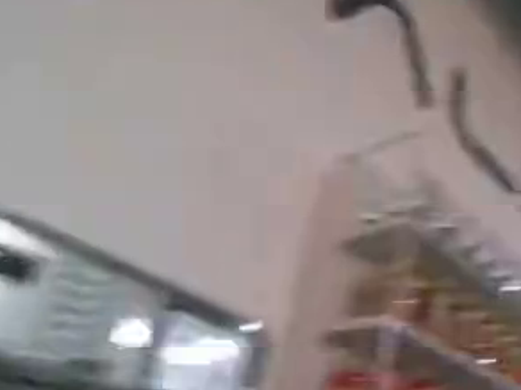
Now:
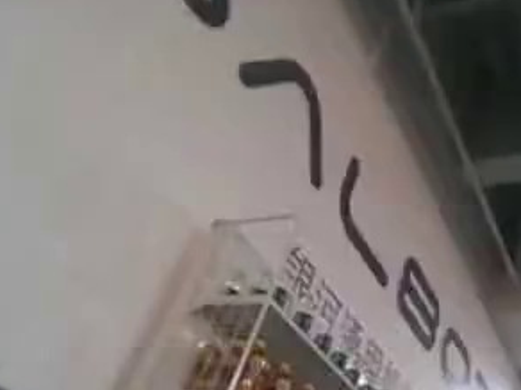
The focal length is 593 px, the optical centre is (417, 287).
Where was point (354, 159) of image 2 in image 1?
[457, 71]
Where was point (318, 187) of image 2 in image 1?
[427, 108]
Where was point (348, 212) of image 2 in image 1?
[462, 126]
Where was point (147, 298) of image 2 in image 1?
[297, 242]
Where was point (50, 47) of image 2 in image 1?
[161, 22]
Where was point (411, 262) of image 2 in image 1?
out of view
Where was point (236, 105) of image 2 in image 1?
[330, 44]
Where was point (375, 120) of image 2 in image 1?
[470, 23]
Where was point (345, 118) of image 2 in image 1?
[440, 28]
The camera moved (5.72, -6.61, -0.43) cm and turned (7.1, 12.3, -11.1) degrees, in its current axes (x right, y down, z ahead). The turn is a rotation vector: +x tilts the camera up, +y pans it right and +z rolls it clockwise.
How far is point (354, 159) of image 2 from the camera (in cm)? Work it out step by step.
Match in image 1: (457, 71)
Lens distortion: small
With the camera's turn undone = (457, 71) rotated by (-7.1, -12.3, 11.1) degrees = (363, 150)
Shift in x = 363 - 354 = 9 px, too small to triangulate
Depth by eye ≈ 316.9 cm
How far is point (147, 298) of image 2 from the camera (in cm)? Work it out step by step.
Match in image 1: (297, 242)
Lens distortion: small
With the camera's turn undone = (297, 242) rotated by (-7.1, -12.3, 11.1) degrees = (162, 278)
Shift in y = 278 - 298 = -20 px
Pixels from centre = 278 - 287 = -9 px
Depth = (focal length × move down - pixels from centre × move ahead) / shift = (593 × (-6.61) - (-9) × (-0.43)) / (-20) = (-3919.73 - 3.87) / (-20) = -3923.6 / (-20) = 196.2 cm
